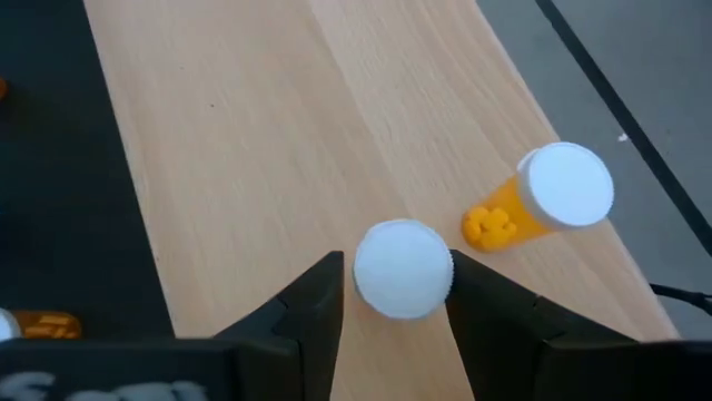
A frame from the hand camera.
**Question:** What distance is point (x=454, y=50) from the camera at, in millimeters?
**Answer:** about 188mm

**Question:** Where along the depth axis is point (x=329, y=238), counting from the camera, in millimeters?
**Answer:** about 156mm

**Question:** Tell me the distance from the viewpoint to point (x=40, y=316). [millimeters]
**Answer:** about 265mm

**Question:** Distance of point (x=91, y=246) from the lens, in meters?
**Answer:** about 0.287m

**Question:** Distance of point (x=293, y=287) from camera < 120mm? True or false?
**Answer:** true

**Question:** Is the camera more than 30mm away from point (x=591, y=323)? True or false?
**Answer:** true

